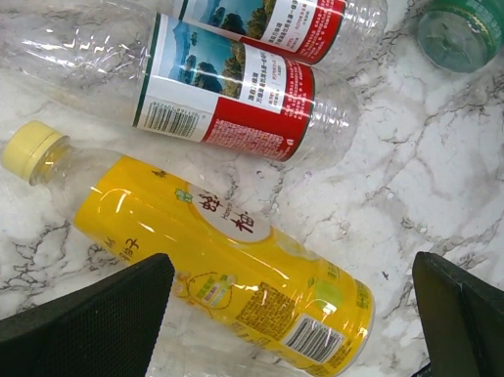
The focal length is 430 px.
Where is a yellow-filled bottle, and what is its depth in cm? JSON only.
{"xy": [269, 290], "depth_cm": 23.1}
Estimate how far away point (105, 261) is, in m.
0.26
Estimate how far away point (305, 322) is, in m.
0.24
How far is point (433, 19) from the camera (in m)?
0.32
